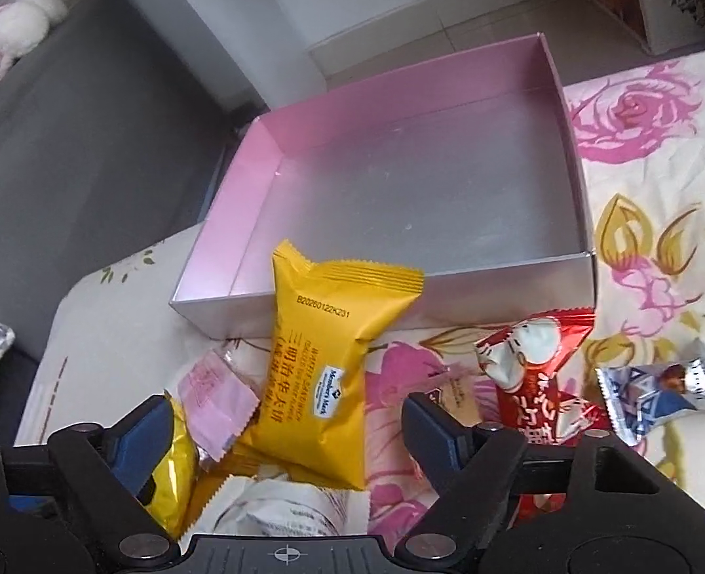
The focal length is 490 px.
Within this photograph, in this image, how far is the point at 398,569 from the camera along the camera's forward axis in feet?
0.17

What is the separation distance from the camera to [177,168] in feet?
2.99

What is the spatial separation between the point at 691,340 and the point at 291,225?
282 mm

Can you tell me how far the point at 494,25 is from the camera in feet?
3.27

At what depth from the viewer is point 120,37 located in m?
0.82

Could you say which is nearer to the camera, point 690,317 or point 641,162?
point 690,317

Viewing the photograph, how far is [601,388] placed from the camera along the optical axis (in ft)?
0.63

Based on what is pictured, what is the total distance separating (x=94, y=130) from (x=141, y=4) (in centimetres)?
45.2

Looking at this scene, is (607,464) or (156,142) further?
(156,142)

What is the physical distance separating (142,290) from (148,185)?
0.48 m

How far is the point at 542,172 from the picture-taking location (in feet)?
0.93

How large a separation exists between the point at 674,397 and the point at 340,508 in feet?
0.52

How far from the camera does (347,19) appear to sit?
1067 millimetres

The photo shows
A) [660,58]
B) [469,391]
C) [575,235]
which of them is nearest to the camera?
[469,391]

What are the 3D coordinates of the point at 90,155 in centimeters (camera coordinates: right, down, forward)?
(-42.1, -21.6, 69.3)

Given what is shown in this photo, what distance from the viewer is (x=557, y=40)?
87.7 centimetres

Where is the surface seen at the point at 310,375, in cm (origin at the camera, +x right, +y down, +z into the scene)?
(-1.8, 3.9, 21.1)

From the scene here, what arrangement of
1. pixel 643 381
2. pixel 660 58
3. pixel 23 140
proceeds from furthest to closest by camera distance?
pixel 660 58, pixel 23 140, pixel 643 381

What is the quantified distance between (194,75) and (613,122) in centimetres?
105.2

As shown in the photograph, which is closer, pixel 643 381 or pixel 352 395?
pixel 643 381

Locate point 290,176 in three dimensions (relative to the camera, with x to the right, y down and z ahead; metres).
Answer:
(-0.051, -0.093, 0.402)

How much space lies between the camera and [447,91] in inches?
13.63

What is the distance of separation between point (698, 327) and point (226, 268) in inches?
12.13
